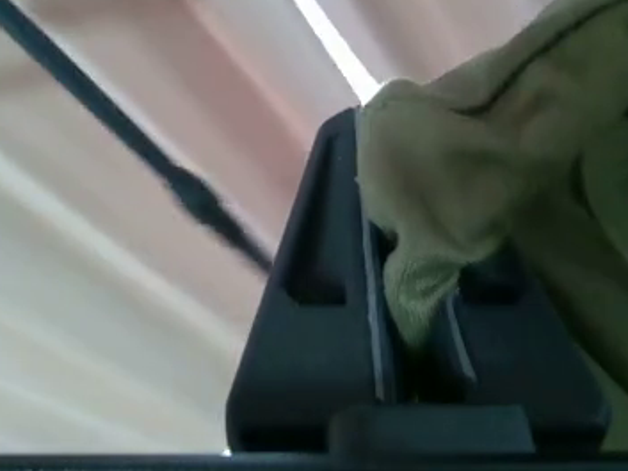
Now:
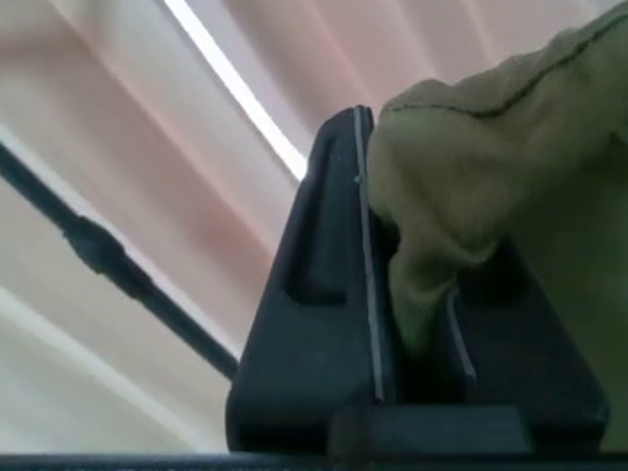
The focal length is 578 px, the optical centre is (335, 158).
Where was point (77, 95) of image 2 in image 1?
[172, 46]
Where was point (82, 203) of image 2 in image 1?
[178, 153]
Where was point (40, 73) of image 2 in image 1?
[137, 25]
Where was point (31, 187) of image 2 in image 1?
[135, 139]
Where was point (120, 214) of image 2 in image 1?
[212, 164]
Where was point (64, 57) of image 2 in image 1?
[160, 9]
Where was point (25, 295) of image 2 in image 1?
[124, 239]
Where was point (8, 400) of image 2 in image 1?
[108, 333]
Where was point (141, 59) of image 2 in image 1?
[234, 10]
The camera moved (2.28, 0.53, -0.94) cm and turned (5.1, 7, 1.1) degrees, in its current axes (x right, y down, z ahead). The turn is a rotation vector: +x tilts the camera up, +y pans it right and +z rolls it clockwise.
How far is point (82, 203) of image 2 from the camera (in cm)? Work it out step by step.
In image 1: (178, 153)
Lens distortion: small
Corrected for the turn = (178, 153) rotated by (-5.1, -7, -1.1) degrees = (99, 209)
Parallax in x = 99 - 82 = 17 px
Pixels from centre = 99 - 335 = -236 px
Depth = (focal length * move right - pixels from centre * move ahead) / parallax = (578 * 2.28 - (-236) * (-0.94)) / 17 = (1317.84 - 221.84) / 17 = 1096 / 17 = 64.5 cm
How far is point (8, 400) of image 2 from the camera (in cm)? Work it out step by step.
In image 1: (108, 333)
Lens distortion: small
Corrected for the turn = (108, 333) rotated by (-5.1, -7, -1.1) degrees = (17, 409)
Parallax in x = 17 - 8 = 9 px, too small to triangulate
Depth by eye ~ 85.5 cm
